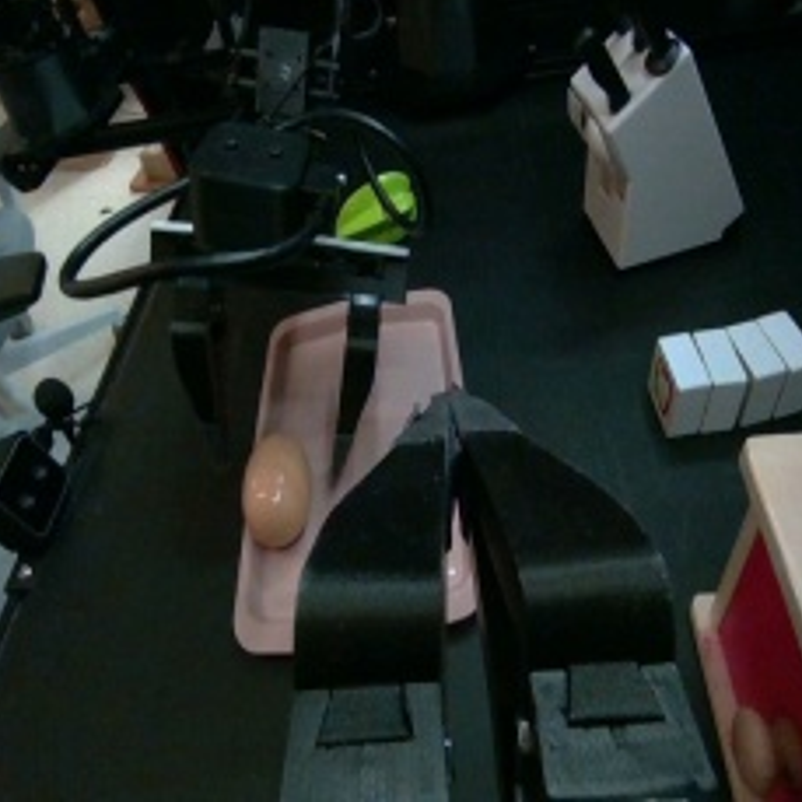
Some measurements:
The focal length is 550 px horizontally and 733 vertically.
After spinning the image half a turn, is the tray seen at 274,597 on the right-hand side?
Answer: yes
If the wrist camera were rolled a full turn about its viewing axis before the shot, which side of the knife block seen at 653,145 would the egg seen at 281,488 appear on, left or right?
Answer: left
Suppose the image is rotated so its left edge becomes the top edge. Would the knife block seen at 653,145 be below or above the egg seen at 281,488?
Answer: below
